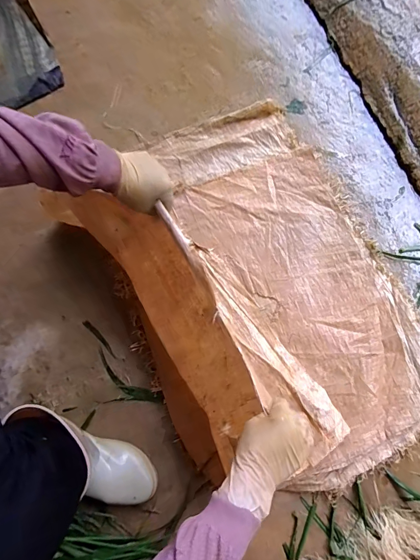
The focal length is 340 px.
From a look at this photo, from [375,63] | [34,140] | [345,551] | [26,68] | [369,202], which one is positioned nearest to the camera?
[34,140]

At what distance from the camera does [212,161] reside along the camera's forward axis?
32.22 inches

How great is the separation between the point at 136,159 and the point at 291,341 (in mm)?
420

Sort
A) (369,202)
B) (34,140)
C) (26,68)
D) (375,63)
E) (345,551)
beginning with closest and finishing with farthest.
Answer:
1. (34,140)
2. (345,551)
3. (369,202)
4. (375,63)
5. (26,68)

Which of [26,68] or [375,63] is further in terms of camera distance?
[26,68]

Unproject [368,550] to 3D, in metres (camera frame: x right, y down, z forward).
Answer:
(0.271, 0.463, 0.511)

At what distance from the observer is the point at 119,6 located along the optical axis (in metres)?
0.999

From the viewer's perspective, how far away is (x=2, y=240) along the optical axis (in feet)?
2.678

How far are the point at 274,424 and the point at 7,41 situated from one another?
1110mm

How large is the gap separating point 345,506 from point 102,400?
0.501 metres

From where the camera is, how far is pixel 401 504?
21.64 inches

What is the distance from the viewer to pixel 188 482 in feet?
2.039

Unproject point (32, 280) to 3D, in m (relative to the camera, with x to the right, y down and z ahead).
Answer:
(-0.366, 0.009, 0.786)

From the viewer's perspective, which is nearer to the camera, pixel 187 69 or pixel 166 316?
pixel 166 316

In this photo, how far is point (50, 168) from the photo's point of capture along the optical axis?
16.48 inches

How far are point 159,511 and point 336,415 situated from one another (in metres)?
0.369

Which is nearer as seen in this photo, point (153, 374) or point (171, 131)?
point (153, 374)

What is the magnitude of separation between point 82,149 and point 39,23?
78.8 cm

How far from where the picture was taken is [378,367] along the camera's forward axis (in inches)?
24.34

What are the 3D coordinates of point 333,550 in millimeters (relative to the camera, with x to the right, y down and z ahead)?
(218, 478, 536)

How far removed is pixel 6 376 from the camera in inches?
28.85

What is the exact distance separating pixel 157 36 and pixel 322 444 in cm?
102.5

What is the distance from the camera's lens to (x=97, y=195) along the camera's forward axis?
665 mm
